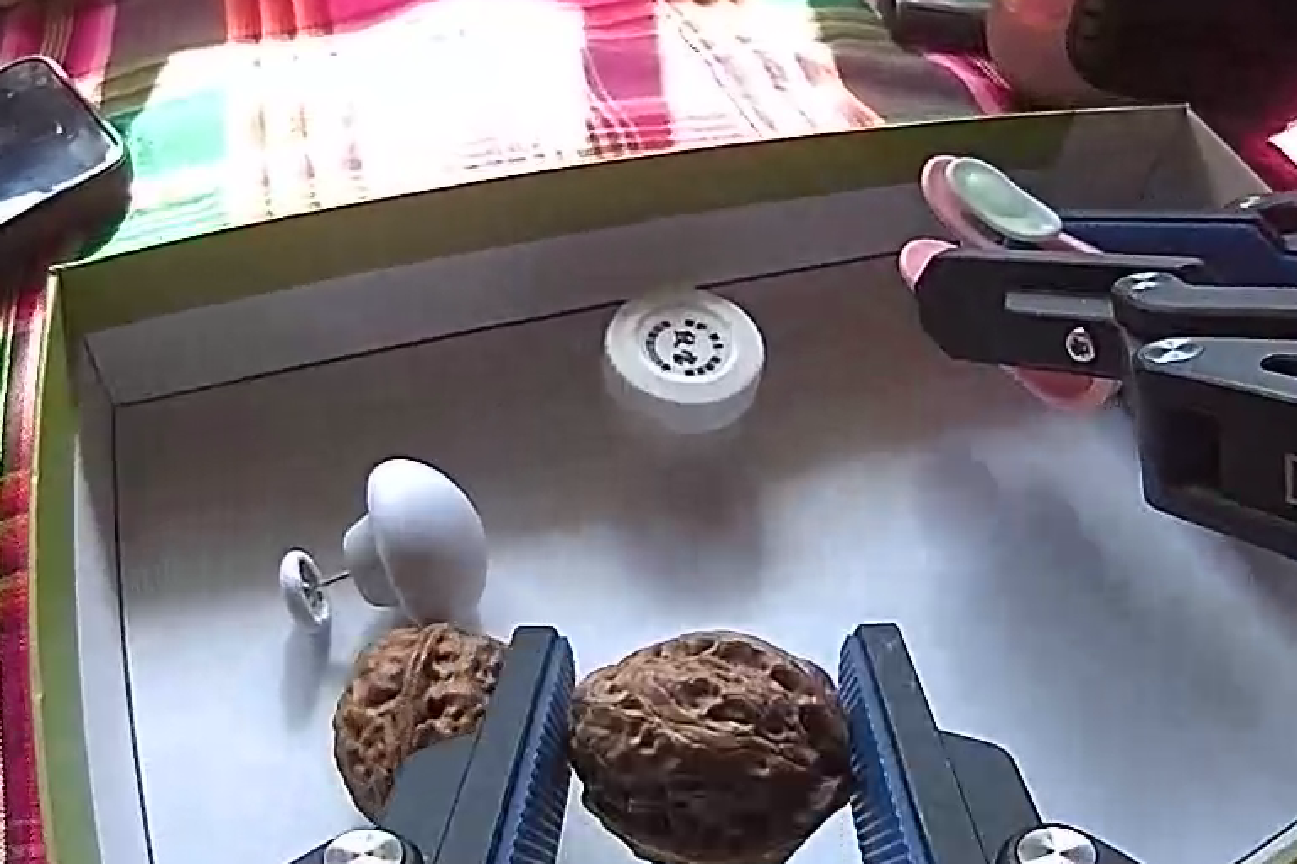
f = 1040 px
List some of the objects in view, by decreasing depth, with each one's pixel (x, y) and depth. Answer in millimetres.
white round cap: [690, 360]; 170 mm
white round cap: [302, 588]; 142 mm
white earbud: [417, 547]; 137 mm

